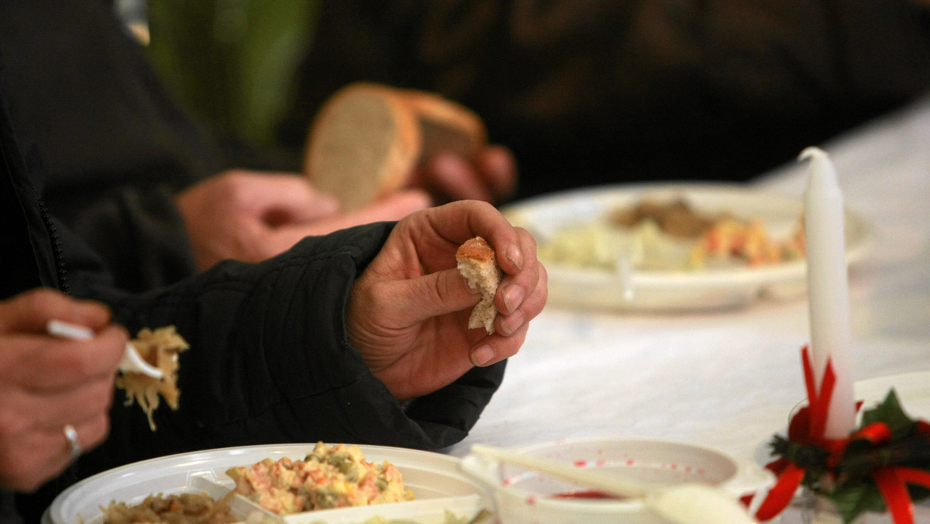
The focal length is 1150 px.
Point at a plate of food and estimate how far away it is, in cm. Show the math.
Position in the image: (673, 245)
Edges: (505, 214), (870, 245)
Apparent span = √((870 - 505)² + (245 - 214)²) = 366 px
Actual span ≈ 26.4 cm
Distance from the camera = focal length × actual span / apparent span = 1150 × 26.4 / 366 = 83.0 cm
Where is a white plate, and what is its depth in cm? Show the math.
Position in the image: (675, 282)
Edges: (508, 218), (870, 246)
Apparent span = √((870 - 508)² + (246 - 218)²) = 363 px
Actual span ≈ 24.2 cm
Distance from the camera = focal length × actual span / apparent span = 1150 × 24.2 / 363 = 76.7 cm
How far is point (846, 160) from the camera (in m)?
1.088
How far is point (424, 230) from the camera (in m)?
0.528
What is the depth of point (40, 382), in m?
0.405
